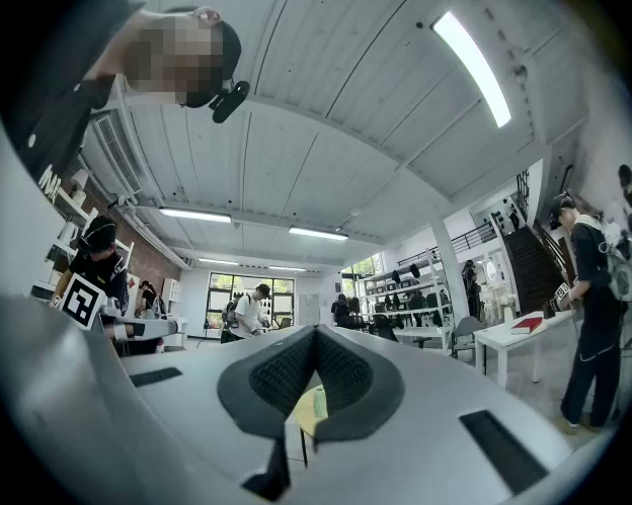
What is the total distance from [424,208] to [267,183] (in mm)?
2967

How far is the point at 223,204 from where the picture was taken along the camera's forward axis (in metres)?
2.42

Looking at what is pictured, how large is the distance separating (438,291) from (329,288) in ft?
16.50

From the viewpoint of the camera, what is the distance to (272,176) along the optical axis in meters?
1.96

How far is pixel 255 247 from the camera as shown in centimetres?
410.5

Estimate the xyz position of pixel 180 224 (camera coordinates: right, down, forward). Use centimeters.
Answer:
(-308.3, -63.4, 280.0)

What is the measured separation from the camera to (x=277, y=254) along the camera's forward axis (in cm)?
462.2

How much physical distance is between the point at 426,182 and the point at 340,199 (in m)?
1.36

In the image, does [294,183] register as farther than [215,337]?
No

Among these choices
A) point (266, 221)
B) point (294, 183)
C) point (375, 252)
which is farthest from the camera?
point (375, 252)

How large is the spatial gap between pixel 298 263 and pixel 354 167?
13.155ft

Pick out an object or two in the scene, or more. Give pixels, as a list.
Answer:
- table (304, 410)

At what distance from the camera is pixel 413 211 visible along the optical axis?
271.1 cm

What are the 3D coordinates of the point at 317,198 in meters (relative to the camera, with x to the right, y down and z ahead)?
(0.023, -0.883, 2.428)

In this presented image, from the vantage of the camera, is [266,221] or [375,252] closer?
[266,221]

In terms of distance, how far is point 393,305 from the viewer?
9.351 ft

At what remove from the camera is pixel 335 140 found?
1482mm

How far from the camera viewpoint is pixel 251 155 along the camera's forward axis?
5.282ft
